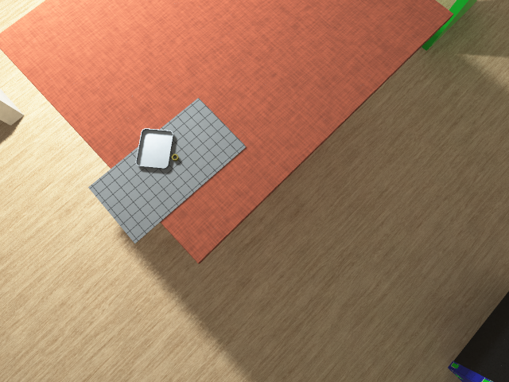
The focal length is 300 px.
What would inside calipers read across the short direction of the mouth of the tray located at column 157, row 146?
9.7 centimetres

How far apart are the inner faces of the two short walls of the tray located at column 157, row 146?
12.1 centimetres

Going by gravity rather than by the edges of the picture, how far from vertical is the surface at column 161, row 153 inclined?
90 degrees

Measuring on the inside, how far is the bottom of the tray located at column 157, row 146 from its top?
1.0 centimetres

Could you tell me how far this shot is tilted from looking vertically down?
13 degrees

